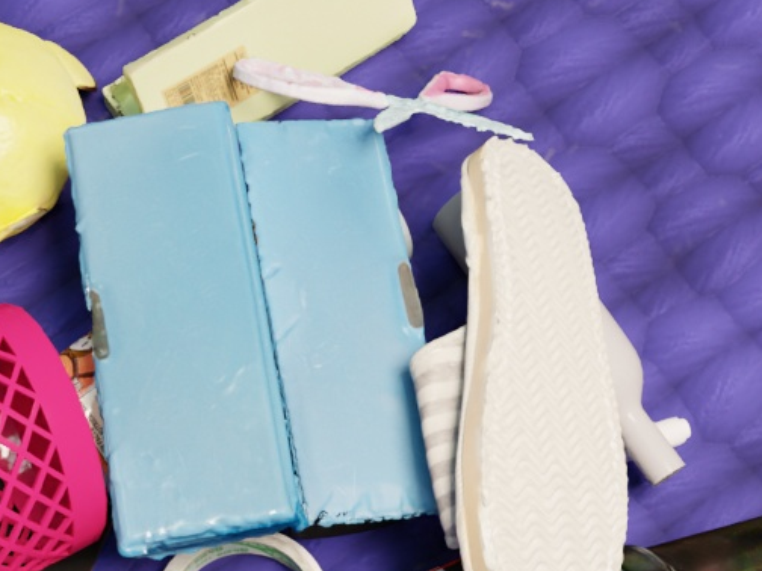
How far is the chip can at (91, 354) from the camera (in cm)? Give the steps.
Edges: (62, 360), (416, 294)
Physical size across the line of sight ≈ 19.7 cm
Size in the image = √((416 − 62)² + (360 − 294)²) = 360 px
Focal length ≈ 1390 px
Distance = focal length × physical size / size in the image = 1390 × 19.7 / 360 = 76.1 cm
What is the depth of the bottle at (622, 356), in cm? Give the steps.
Edges: (452, 196), (684, 465)
Physical size across the line of sight ≈ 20.0 cm
Size in the image = √((684 − 452)² + (465 − 196)²) = 355 px
Distance = focal length × physical size / size in the image = 1390 × 20.0 / 355 = 78.3 cm
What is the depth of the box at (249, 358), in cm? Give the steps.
Edges: (223, 104), (275, 532)
Physical size across the line of sight ≈ 21.7 cm
Size in the image = √((275 − 223)² + (532 − 104)²) = 431 px
Distance = focal length × physical size / size in the image = 1390 × 21.7 / 431 = 70.0 cm
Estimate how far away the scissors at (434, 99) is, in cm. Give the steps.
Edges: (233, 67), (532, 139)
Physical size across the line of sight ≈ 17.3 cm
Size in the image = √((532 − 233)² + (139 − 67)²) = 308 px
Distance = focal length × physical size / size in the image = 1390 × 17.3 / 308 = 78.1 cm
